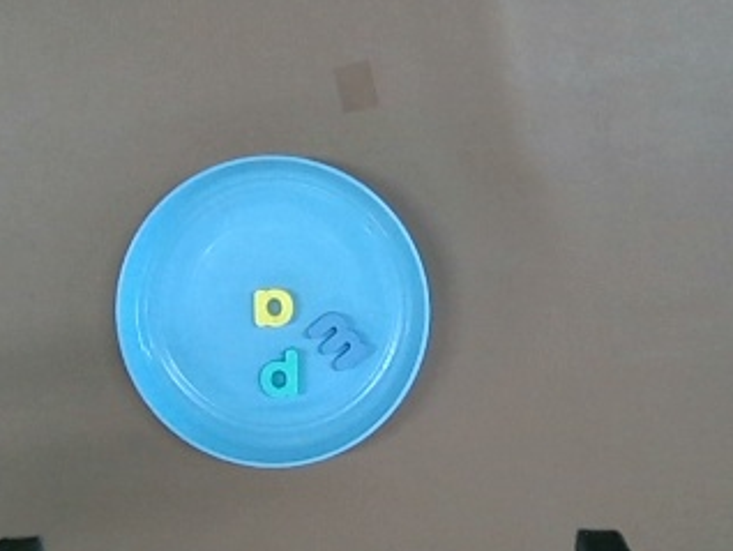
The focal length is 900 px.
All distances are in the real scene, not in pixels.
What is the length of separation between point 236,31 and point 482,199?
0.194m

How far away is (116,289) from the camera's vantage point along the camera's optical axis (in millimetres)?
591

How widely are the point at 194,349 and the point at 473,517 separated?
21.6 centimetres

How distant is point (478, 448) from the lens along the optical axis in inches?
23.61

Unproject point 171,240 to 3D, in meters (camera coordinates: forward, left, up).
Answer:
(0.572, 0.124, 0.023)

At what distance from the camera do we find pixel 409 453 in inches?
23.65

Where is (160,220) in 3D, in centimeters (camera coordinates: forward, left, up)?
(56.3, 13.0, 3.6)

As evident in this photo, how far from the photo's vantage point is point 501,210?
0.582m

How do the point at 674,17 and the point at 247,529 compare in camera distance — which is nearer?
the point at 674,17

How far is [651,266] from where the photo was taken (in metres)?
0.585

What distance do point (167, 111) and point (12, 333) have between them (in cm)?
17.9

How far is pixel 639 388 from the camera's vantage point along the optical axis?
59.4 centimetres

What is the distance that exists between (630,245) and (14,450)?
16.91 inches

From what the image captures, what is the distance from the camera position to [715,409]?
0.595m

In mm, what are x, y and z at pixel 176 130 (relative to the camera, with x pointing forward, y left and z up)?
(578, 124, 95)

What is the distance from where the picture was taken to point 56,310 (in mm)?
593

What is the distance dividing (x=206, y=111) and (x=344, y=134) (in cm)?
9.1

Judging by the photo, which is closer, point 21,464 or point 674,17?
point 674,17

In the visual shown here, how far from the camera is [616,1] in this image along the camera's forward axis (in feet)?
1.854

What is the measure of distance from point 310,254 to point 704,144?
26.7 centimetres
